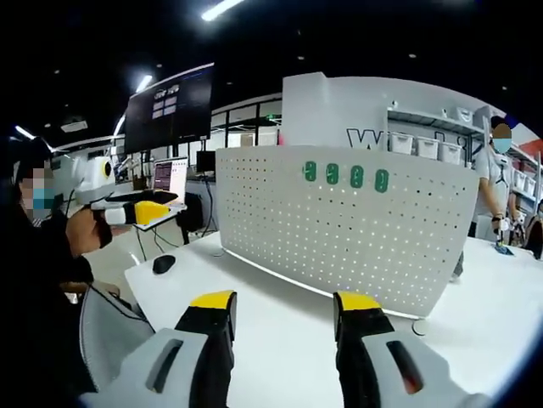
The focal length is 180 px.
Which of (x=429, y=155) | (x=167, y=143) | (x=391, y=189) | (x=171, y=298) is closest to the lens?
(x=391, y=189)

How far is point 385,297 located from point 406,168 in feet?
0.985

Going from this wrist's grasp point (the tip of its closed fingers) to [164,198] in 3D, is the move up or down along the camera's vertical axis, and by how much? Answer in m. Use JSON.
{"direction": "up", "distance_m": 0.071}

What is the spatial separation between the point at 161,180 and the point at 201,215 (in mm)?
1870

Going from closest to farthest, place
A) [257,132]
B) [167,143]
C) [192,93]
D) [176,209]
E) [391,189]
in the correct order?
[391,189] → [192,93] → [167,143] → [176,209] → [257,132]

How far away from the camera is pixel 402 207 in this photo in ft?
0.960

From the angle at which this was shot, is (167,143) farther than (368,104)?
No

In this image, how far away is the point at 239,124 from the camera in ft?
13.535

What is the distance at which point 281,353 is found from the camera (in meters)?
0.268

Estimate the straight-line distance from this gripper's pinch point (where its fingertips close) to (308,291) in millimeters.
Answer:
377

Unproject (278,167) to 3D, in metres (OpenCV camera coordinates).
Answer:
(-0.008, -0.101, 0.429)

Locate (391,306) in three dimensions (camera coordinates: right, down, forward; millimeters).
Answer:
(272, 244, 337)

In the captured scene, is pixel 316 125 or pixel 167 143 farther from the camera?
pixel 316 125

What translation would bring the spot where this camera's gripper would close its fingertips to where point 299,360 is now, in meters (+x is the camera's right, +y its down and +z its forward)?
(0.022, 0.234, 0.121)

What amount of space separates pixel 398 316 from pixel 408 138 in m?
2.061

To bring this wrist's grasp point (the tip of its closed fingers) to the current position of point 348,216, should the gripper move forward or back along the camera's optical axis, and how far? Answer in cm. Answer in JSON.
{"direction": "forward", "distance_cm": 23.4}

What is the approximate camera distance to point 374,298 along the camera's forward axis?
0.361m

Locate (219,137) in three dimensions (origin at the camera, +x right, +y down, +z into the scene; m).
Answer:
(-1.714, -1.938, 4.413)

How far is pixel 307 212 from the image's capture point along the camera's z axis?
41.5 centimetres

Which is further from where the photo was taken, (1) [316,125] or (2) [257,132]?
(2) [257,132]

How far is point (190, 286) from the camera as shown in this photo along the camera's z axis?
43.5 cm

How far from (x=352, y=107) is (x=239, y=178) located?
272.5 cm

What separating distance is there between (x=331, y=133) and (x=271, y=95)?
1892 millimetres

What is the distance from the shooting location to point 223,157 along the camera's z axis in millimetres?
539

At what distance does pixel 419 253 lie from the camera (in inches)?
11.19

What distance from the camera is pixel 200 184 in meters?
2.557

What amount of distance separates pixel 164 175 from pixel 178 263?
533mm
